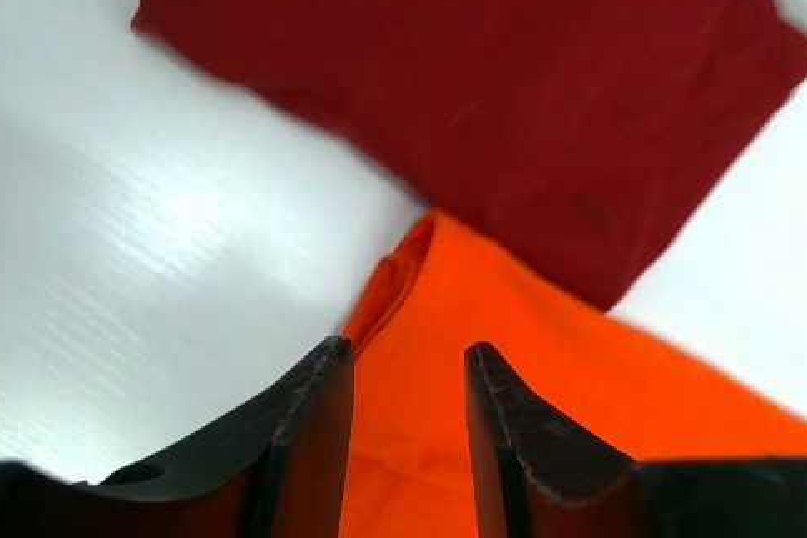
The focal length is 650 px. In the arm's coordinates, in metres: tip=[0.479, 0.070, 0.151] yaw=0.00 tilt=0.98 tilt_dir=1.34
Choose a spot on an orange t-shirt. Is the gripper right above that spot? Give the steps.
Orange t-shirt: at (451, 290)
Where the gripper would land: (321, 337)
Error right in the picture ~ 0.054 m
Error up in the picture ~ 0.019 m
Picture right, in the arm's axes = (cos(yaw), sin(yaw)) = (cos(0.00), sin(0.00)) = (1.000, 0.000)
Picture up, in the arm's axes = (-sin(yaw), cos(yaw)) = (0.000, 1.000)
Move = error right * picture right + error up * picture up = 0.054 * (1.000, 0.000) + 0.019 * (0.000, 1.000) = (0.054, 0.019) m
New position = tip + move = (0.479, 0.070) + (0.054, 0.019) = (0.533, 0.089) m
Length of the move = sqrt(0.054**2 + 0.019**2) = 0.057 m
Lined up (within 0.02 m)? 0.057 >= 0.02, so no
